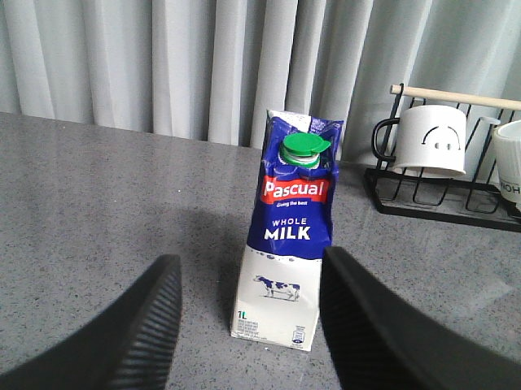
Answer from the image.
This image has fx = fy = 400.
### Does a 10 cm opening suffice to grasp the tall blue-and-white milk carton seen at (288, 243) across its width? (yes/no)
Yes

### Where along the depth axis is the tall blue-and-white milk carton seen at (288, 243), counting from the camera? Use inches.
12.2 in

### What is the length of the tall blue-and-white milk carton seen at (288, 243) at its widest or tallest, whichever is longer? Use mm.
205 mm

